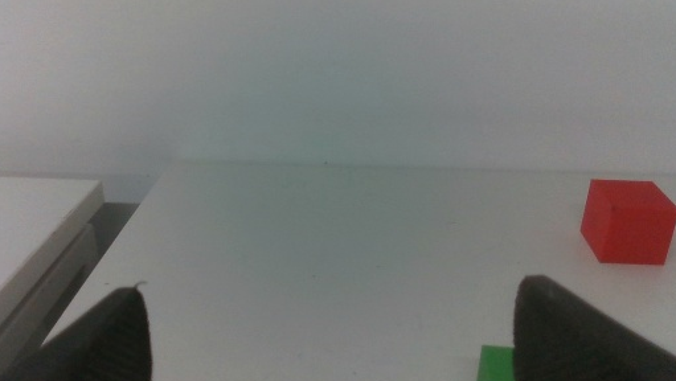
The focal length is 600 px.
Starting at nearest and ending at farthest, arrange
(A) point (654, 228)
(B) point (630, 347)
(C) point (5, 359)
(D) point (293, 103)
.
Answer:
(B) point (630, 347), (C) point (5, 359), (A) point (654, 228), (D) point (293, 103)

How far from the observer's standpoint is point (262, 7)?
0.580 m

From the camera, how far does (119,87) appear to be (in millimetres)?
621

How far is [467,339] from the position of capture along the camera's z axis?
1.323 feet

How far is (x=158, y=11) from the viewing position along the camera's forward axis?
58.4 cm

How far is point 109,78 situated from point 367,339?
0.399 metres

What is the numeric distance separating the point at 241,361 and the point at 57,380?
1.016 feet

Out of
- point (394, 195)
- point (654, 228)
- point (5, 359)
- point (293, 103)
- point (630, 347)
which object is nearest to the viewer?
point (630, 347)

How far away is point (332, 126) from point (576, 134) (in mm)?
255

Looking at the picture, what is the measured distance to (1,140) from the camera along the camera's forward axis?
64.9 centimetres

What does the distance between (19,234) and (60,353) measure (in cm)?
48.2

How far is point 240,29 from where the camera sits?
0.591 meters

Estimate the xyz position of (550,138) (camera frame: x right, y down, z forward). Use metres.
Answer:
(0.224, -0.055, 0.639)

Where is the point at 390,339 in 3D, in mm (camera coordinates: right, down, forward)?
(35, 99, 401)

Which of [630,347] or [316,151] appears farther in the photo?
[316,151]

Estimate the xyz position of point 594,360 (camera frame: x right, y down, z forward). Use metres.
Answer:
(0.038, 0.025, 0.091)

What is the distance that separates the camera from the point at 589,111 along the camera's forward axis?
2.044ft

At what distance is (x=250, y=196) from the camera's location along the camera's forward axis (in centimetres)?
58.2

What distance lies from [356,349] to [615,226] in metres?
0.233

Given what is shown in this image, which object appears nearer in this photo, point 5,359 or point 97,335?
point 97,335

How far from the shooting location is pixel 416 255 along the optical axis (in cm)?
49.2

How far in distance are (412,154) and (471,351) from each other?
0.293 m
